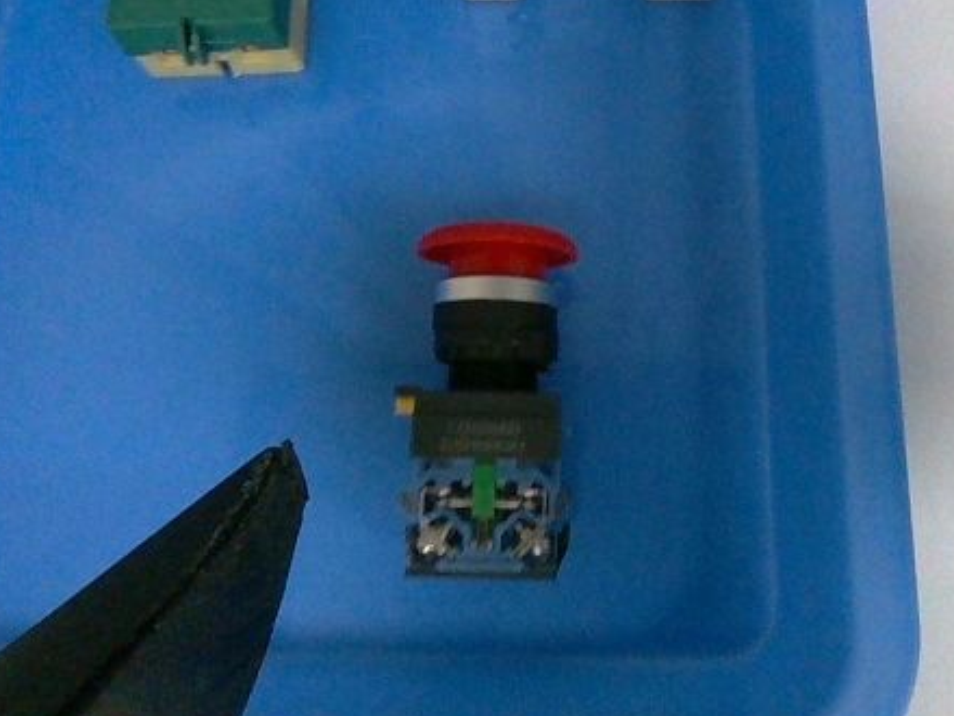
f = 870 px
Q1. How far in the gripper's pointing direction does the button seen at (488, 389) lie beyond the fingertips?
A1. Estimated 7.3 cm.

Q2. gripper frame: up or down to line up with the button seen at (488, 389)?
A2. Move the gripper down.

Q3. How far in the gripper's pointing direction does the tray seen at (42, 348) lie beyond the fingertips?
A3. Estimated 10.6 cm.

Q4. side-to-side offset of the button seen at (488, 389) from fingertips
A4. Just about 2.4 cm to the left.

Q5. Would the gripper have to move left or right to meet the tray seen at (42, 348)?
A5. It's left for the tray seen at (42, 348).

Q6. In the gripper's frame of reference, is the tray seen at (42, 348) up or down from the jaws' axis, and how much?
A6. It's 5.9 cm down.

